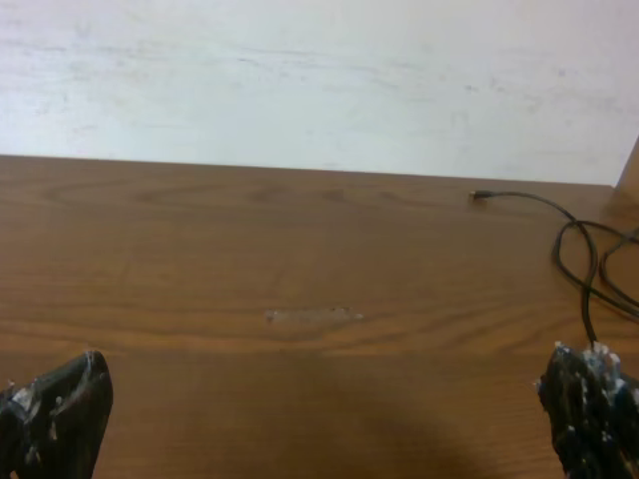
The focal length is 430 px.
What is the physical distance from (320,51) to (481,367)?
1.358 feet

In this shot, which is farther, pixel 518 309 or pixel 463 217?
pixel 463 217

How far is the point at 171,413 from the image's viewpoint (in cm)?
27.3

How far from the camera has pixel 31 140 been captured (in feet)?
1.85

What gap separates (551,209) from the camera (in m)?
0.59

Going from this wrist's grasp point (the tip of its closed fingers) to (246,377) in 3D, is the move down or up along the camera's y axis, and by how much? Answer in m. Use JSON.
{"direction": "down", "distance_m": 0.062}

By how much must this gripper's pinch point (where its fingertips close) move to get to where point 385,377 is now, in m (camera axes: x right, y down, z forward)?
(0.048, 0.066, 0.219)

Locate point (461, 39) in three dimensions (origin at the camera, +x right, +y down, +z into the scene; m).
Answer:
(0.181, -0.256, 0.549)

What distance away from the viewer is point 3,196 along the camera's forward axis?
48.0 centimetres

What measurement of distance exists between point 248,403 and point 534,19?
566 mm

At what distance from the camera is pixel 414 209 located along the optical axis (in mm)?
547

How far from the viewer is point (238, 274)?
15.76 inches

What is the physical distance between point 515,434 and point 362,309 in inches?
5.78

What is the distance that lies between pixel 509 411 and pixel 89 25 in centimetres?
58.1

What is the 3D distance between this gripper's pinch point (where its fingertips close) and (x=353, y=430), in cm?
20.1

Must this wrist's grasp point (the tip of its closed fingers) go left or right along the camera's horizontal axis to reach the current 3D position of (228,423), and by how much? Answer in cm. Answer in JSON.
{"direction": "left", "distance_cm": 5.7}

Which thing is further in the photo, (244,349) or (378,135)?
(378,135)

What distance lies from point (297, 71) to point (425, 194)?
0.23 meters

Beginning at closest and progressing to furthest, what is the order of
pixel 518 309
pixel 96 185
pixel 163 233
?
pixel 518 309 → pixel 163 233 → pixel 96 185

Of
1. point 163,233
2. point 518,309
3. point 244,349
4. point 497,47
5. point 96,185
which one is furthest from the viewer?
point 497,47

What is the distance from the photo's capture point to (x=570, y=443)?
0.08 meters

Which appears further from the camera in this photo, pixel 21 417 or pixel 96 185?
pixel 96 185

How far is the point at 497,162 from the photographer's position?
64.5 centimetres

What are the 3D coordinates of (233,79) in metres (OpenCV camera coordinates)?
(-0.109, -0.204, 0.548)

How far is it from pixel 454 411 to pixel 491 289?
0.16 metres

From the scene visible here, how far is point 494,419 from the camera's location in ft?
0.96

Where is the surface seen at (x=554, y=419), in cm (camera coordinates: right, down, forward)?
(4.7, 3.6, 8.6)
